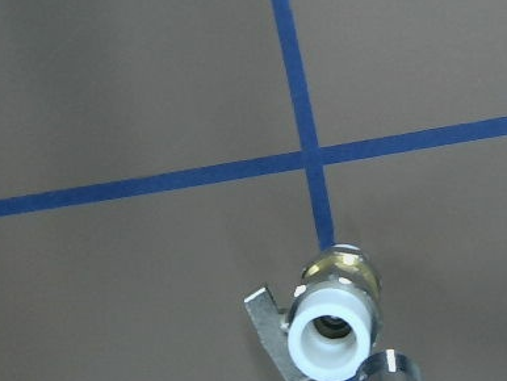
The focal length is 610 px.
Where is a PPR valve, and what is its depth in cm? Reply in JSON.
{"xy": [319, 338], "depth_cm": 26.3}
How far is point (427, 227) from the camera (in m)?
0.335
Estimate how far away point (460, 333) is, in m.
0.338
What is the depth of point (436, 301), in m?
0.338
